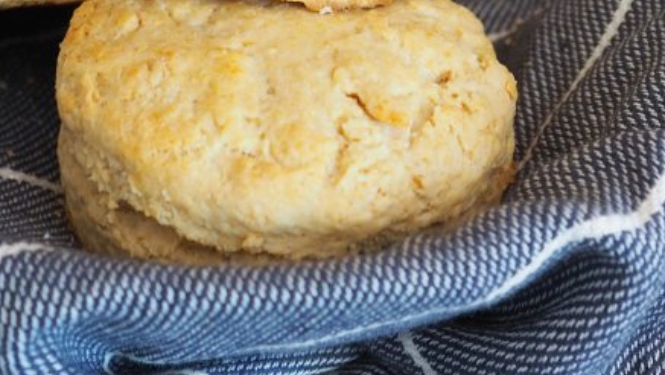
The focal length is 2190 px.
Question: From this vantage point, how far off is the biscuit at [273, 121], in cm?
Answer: 32.2 centimeters.

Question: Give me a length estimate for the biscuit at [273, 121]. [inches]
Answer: 2.6 inches.

